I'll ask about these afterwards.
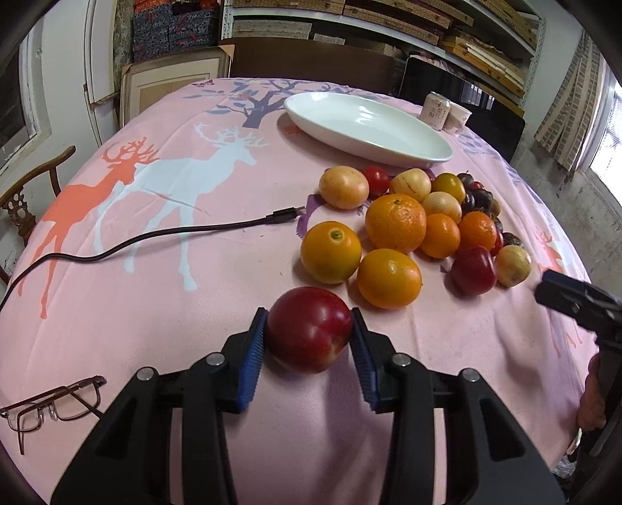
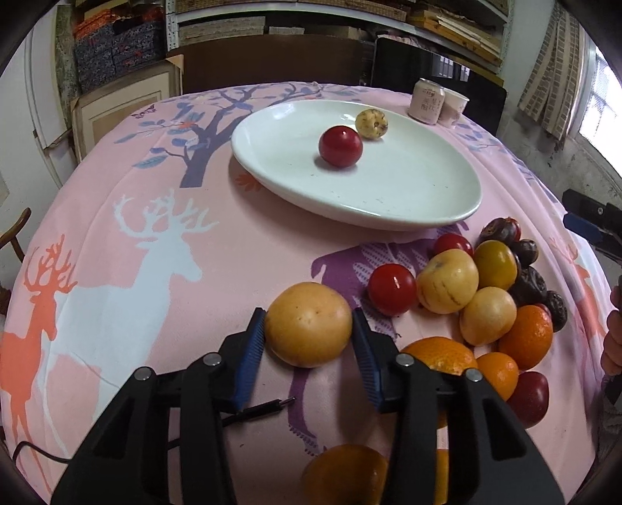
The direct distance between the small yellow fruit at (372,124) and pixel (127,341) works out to 12.3 inches.
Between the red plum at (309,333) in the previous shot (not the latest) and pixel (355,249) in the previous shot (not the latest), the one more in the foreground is the red plum at (309,333) in the previous shot (not the latest).
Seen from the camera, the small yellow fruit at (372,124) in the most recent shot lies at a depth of 9.7 inches.
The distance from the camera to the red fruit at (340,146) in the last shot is 7.7 inches.
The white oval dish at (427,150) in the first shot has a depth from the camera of 12.4 inches.
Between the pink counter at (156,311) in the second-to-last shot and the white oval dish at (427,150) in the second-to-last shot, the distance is 15.6 inches.
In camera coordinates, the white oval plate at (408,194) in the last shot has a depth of 8.0 inches.
